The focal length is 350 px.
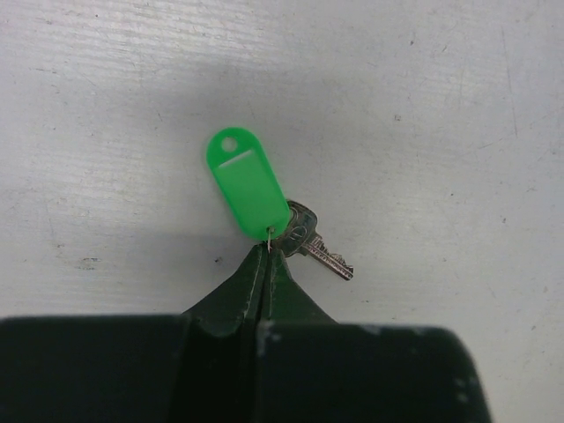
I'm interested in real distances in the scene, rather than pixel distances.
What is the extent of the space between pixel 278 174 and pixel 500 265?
13.4 cm

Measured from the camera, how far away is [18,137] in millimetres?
121

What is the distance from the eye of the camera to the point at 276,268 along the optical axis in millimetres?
116

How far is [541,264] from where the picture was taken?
0.192 meters

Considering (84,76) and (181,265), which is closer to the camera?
(84,76)

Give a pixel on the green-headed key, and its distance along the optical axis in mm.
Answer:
(248,189), 138 mm

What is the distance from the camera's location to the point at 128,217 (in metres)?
0.138

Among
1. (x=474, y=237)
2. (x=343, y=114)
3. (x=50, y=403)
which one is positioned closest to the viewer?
(x=50, y=403)

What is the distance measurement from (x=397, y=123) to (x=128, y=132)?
0.108 metres

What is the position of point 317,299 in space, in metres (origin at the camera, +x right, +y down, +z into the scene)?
(0.018, 0.041, 0.170)

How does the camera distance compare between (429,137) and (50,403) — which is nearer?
(50,403)

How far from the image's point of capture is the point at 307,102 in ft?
0.447

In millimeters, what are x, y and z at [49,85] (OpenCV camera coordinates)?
(-79, -44, 117)

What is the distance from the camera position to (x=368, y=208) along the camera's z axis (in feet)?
0.518

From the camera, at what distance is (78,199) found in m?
0.132

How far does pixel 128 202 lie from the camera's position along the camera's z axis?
0.447 feet

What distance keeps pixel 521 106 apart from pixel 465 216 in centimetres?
5.5

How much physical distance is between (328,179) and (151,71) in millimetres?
80
